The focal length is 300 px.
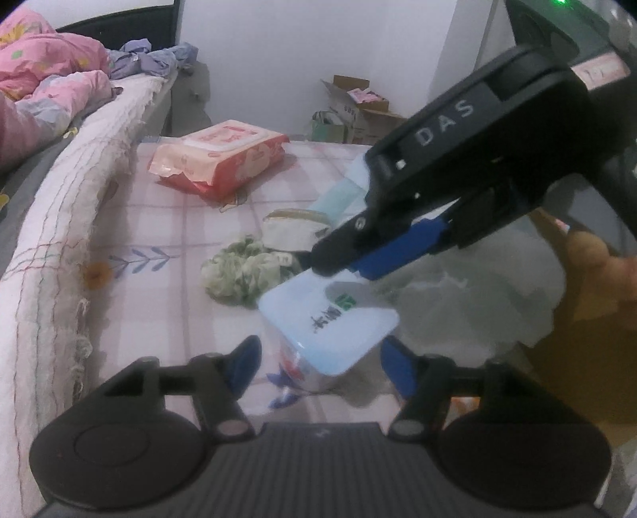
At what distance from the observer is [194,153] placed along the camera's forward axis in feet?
1.024

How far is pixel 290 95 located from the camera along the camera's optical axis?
166.6 centimetres

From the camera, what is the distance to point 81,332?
0.152 meters

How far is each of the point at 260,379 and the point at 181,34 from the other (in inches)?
73.19

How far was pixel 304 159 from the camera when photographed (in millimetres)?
471

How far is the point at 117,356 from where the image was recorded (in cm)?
16.7

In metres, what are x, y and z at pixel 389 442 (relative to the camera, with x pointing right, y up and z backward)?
(0.015, -0.037, -0.055)

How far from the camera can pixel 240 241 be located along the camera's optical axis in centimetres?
24.3

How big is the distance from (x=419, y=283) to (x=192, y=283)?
7.01 inches

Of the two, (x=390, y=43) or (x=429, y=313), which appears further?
(x=390, y=43)

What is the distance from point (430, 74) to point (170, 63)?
4.308 ft

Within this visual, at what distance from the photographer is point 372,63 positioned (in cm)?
163.7

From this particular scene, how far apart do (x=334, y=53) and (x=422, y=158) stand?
6.499 ft

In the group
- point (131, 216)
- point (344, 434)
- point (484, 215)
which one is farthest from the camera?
point (131, 216)

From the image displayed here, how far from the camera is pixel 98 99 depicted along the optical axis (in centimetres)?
53.2

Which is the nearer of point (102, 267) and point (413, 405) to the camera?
point (413, 405)

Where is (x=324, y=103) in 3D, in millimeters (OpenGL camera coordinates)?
(31, 1119, -1774)
